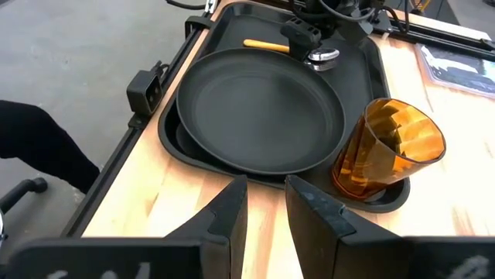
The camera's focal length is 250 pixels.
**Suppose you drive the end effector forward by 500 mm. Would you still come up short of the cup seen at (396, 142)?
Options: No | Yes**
No

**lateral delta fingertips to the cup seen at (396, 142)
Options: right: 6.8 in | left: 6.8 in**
right: 6.8 in

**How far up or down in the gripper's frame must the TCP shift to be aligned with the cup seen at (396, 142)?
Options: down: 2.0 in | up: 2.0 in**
down: 2.0 in

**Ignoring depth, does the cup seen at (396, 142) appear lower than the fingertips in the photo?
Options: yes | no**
no

